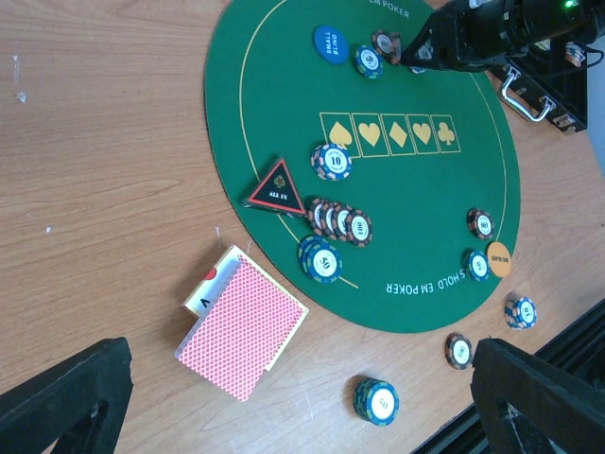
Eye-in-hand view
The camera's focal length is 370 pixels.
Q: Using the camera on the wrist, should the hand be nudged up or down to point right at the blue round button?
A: up
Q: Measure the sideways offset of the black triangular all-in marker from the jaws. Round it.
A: left by 1 inch
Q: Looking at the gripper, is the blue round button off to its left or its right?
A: right
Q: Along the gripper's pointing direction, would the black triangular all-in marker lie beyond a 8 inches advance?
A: yes
